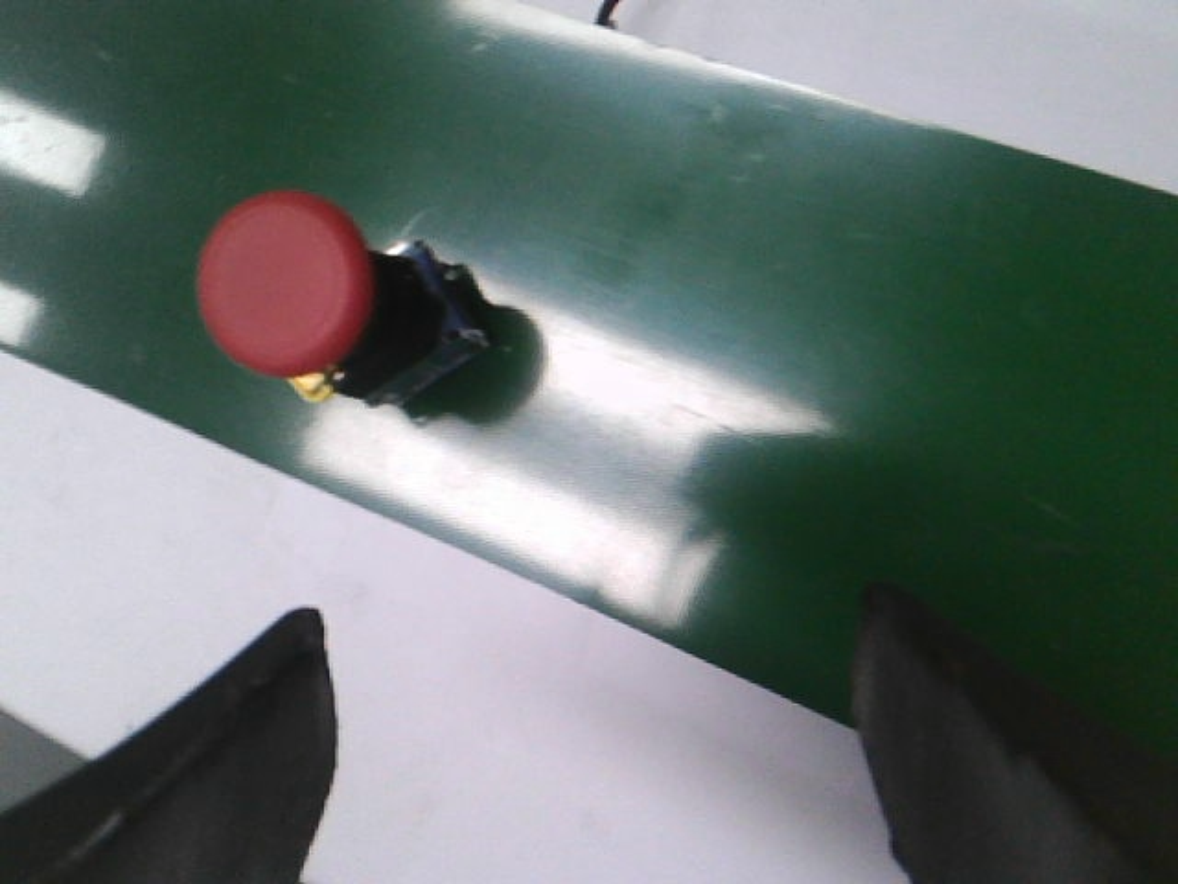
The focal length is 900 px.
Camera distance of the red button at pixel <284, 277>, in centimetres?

14.9

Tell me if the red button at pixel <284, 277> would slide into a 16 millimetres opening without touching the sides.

no

